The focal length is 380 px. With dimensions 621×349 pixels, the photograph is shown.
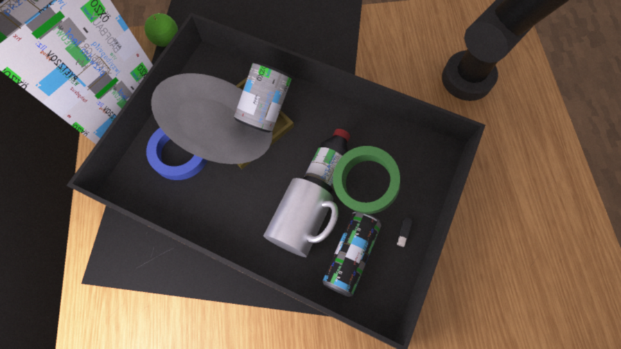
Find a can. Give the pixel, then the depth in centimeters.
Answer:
(262, 97), 66.0 centimeters

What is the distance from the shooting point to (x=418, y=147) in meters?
0.73

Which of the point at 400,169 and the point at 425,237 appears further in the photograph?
the point at 400,169

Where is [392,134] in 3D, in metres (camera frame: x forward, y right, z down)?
(0.742, 0.159, -0.077)

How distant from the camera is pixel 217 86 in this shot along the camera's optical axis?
29.44 inches

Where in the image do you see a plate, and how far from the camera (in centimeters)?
(206, 119), 69.6 centimeters

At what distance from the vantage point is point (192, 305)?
2.109 feet

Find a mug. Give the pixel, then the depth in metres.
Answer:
(301, 217), 0.608 metres

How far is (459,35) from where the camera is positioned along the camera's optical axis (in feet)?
2.71

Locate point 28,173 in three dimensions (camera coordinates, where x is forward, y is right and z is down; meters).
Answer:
(0.776, -0.573, -0.002)

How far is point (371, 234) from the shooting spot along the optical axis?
2.059 ft

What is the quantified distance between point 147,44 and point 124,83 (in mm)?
172

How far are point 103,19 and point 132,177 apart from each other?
277 mm

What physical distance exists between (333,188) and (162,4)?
1.46 metres

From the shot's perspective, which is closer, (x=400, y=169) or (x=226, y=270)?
(x=226, y=270)

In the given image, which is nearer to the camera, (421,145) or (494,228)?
(494,228)

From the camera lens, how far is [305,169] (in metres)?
0.72

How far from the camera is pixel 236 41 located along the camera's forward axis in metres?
0.77

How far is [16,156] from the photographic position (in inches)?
29.49

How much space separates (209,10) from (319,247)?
584 millimetres
